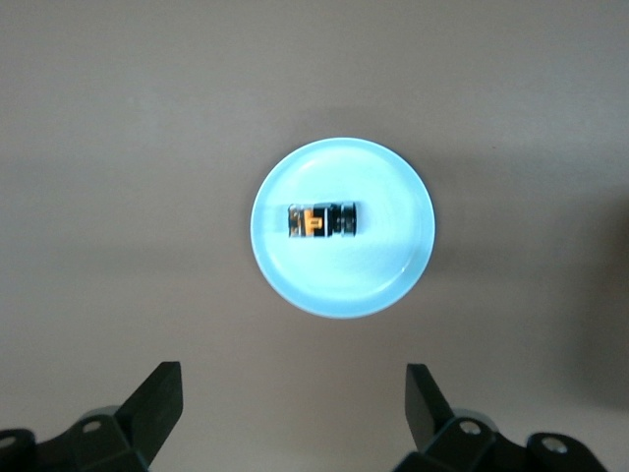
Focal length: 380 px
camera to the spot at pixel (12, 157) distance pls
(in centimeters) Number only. 40.6
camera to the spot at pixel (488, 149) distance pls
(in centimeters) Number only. 37.4
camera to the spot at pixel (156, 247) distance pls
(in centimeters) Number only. 42.1
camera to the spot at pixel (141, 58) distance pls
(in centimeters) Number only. 37.4
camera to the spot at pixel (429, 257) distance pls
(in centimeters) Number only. 40.4
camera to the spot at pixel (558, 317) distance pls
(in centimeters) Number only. 41.1
